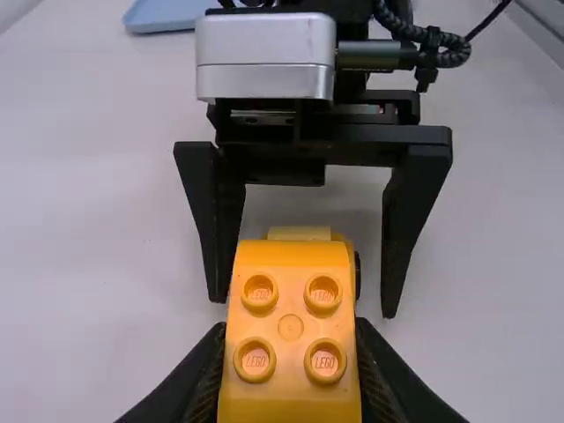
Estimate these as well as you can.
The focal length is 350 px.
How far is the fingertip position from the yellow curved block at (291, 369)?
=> 15 millimeters
